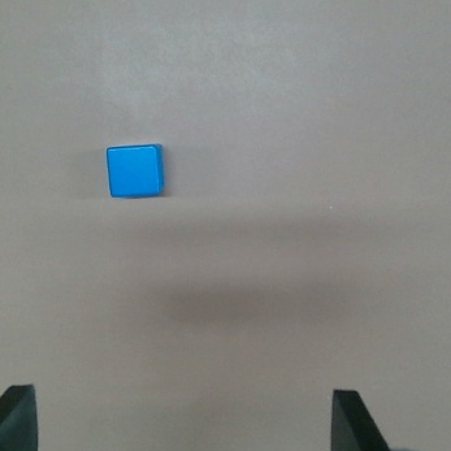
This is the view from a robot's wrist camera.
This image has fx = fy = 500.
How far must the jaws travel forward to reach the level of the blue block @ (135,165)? 346 mm
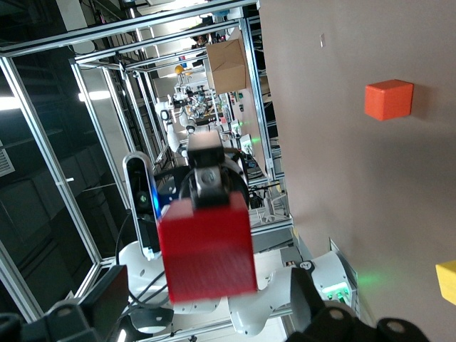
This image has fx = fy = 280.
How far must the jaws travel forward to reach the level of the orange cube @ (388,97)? 263 mm
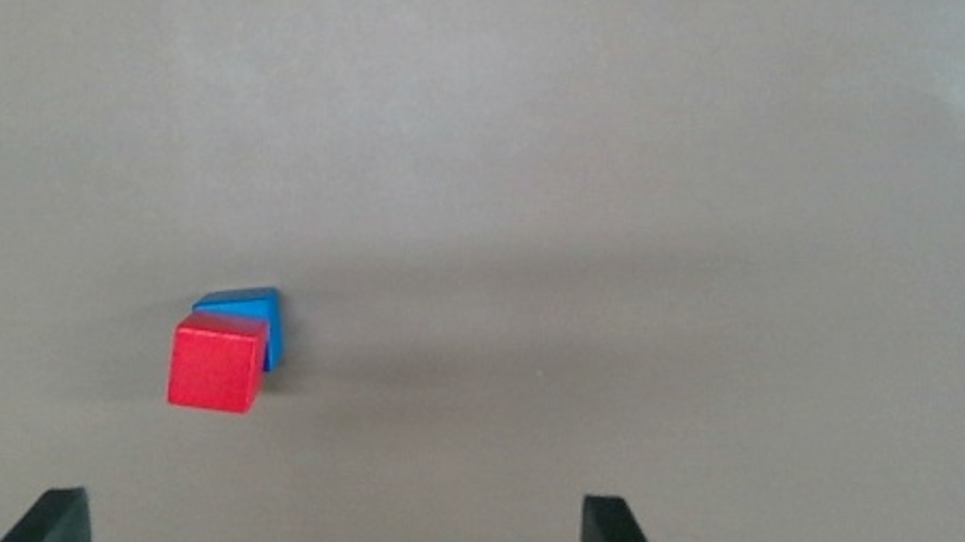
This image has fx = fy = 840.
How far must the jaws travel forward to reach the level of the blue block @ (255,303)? 381 mm
